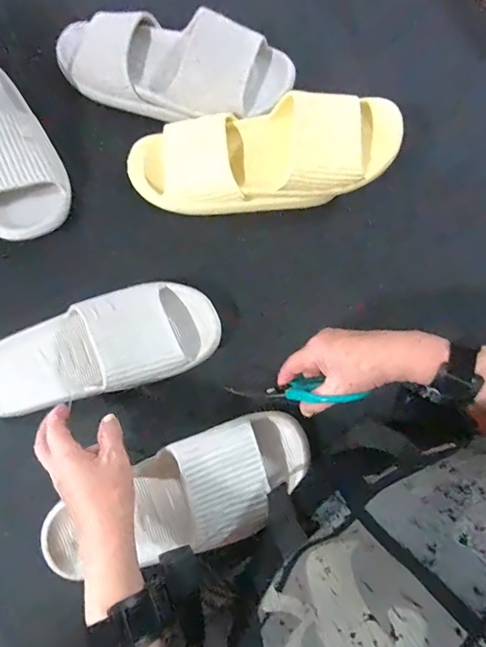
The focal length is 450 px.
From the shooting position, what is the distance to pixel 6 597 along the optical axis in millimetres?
601

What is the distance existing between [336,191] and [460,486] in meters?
0.378

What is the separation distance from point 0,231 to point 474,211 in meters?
0.908

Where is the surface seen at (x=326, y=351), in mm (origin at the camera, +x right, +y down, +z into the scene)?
(80, 27, 423)

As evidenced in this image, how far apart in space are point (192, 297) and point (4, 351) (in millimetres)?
222

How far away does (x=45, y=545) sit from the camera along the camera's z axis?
458mm

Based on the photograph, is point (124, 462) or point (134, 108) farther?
point (134, 108)

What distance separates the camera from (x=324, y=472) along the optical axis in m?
0.491

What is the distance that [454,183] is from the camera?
37.17 inches

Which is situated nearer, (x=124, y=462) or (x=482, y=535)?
(x=482, y=535)

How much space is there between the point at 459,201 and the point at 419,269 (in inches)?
6.64

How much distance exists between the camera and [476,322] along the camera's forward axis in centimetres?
107.1

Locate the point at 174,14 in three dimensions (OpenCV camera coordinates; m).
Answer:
(-0.139, -0.627, 0.905)

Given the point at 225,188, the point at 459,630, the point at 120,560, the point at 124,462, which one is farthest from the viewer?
the point at 225,188

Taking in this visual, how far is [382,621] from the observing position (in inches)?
8.28

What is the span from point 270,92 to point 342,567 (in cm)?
53.6

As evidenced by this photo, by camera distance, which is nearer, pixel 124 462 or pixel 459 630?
pixel 459 630

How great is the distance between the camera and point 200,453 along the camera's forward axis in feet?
1.476

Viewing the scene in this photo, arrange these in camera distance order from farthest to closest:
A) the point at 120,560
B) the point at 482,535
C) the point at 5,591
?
the point at 5,591, the point at 120,560, the point at 482,535

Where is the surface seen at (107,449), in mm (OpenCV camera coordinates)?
(-121, 113, 399)

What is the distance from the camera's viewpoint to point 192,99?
56.0cm

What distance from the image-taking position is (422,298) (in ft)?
3.570

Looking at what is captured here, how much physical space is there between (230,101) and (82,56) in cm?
21.7
